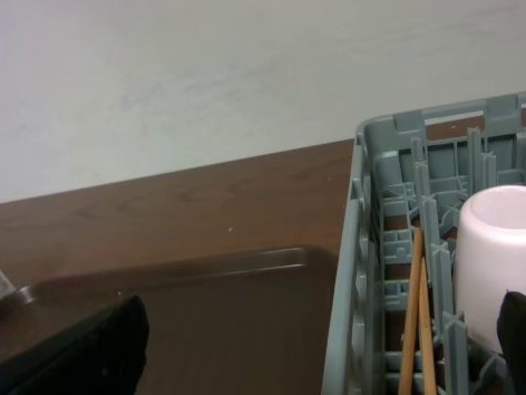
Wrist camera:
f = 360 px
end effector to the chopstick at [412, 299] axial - 14.3 centimetres
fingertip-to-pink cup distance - 14.0 centimetres
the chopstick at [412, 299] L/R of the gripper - right
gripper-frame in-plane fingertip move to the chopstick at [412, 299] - right by 7.3 centimetres and down by 11.5 centimetres
